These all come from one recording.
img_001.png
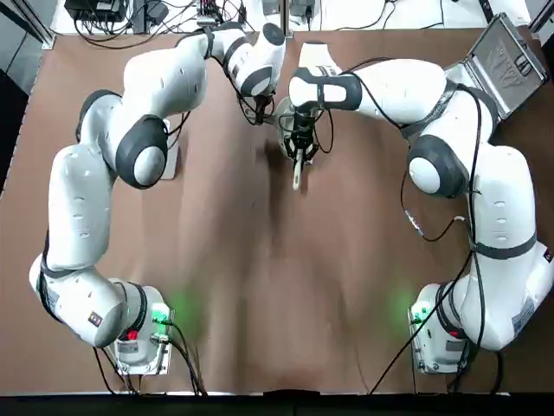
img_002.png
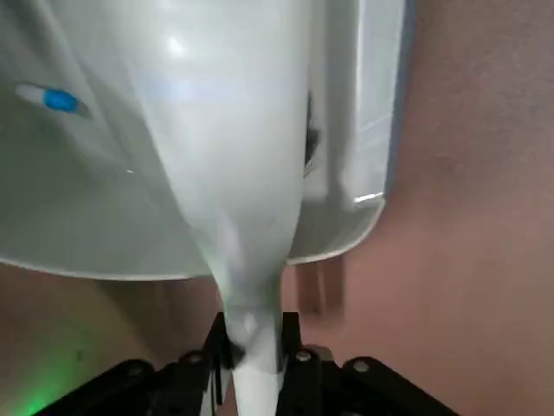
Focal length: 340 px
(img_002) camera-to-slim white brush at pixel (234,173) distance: 10.2 centimetres
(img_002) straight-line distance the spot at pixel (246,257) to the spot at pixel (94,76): 10.9 centimetres
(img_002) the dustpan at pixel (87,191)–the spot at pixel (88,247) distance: 3.1 centimetres
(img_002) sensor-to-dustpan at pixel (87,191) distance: 17.8 centimetres
